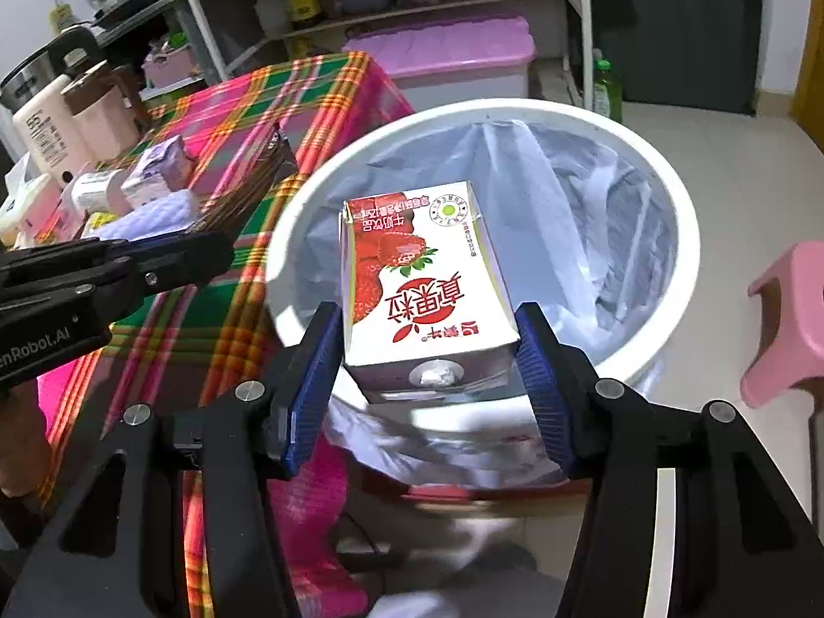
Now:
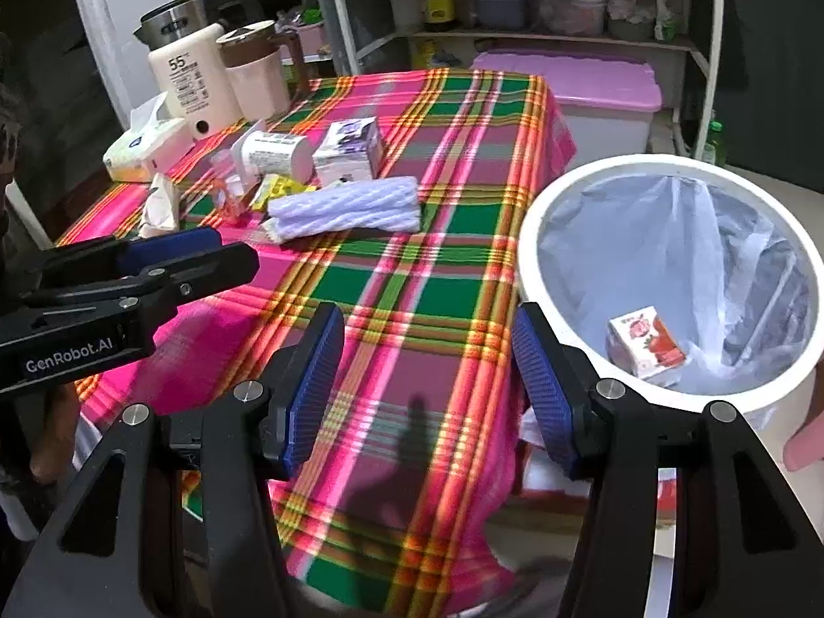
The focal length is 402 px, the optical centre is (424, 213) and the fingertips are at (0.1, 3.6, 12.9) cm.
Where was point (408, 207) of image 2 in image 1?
[183, 221]
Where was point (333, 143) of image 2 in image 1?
[139, 170]
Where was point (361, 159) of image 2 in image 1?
[159, 180]
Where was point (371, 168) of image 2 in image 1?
[169, 187]
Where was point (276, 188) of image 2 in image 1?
[96, 226]
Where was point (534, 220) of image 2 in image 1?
[295, 208]
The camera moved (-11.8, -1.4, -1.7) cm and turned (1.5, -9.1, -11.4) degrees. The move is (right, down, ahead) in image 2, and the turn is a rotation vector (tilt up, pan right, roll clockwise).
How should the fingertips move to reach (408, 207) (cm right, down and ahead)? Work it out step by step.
Same point in image 1: (183, 221)
Lens distortion: too large to triangulate
Depth by eye ≈ 29.3 cm
Right of the camera = (x − centre x) × depth / focal length = (408 − 424) × 29.3 / 402 = -1.2 cm
Down from the camera = (y − centre y) × depth / focal length = (207 − 213) × 29.3 / 402 = -0.4 cm
Offset = (right, down, depth) − fingertips = (-1.2, -0.4, 29.3) − (0.1, 3.6, 12.9) = (-1.3, -4.0, 16.4) cm
If I closed now, would that point be between the fingertips? no
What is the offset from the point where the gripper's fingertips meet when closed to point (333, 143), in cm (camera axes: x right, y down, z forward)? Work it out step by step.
Same point in image 1: (139, 170)
Lens distortion: too large to triangulate
Depth by eye ≈ 36.2 cm
Right of the camera ≈ -8.4 cm
Down from the camera ≈ -6.5 cm
Offset = (right, down, depth) − fingertips = (-8.4, -6.5, 36.2) − (0.1, 3.6, 12.9) = (-8.5, -10.1, 23.3) cm
If I closed now, would that point be between the fingertips? no
